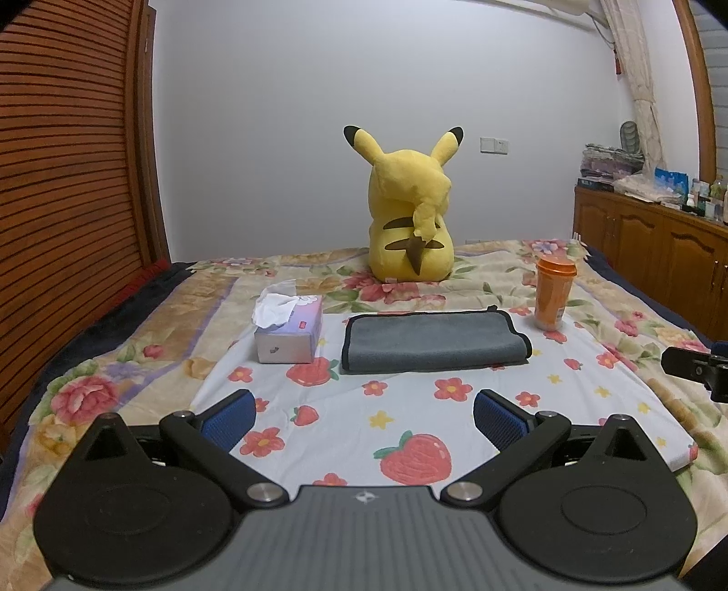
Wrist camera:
Input: Along the viewing direction, how far away is the orange lidded cup at (x=553, y=293)?
Output: Depth: 56.1 cm.
Input: Distance between the tissue box at (x=289, y=332) and the surface at (x=408, y=152) please
Output: Roughly 61.7 cm.
Input: Is it the case that the yellow plush toy at (x=410, y=218) is closer to the camera than the white strawberry-print cloth at (x=410, y=423)? Write 1 for yes and 0 for no.
Output: 0
Input: Does the tissue box at (x=289, y=332) or the surface at (x=293, y=42) sit farther from the camera?
Output: The surface at (x=293, y=42) is deeper.
Input: Of the surface at (x=296, y=260) and the surface at (x=408, y=152), is the latter farther from the camera? Write 1 for yes and 0 for no.
Output: 0
Input: For the surface at (x=533, y=112) and the surface at (x=104, y=298), how much farther from the camera is the first?
Output: Around 91.2 cm deeper.
Input: Tell me which of the surface at (x=254, y=67) and the surface at (x=116, y=359) sits nearer to the lens.
Output: It looks like the surface at (x=116, y=359) is nearer.
Input: Judging from the image, how far is the orange lidded cup at (x=553, y=293) from the yellow plush toy at (x=410, y=218)?
Output: Close to 42.8 cm.
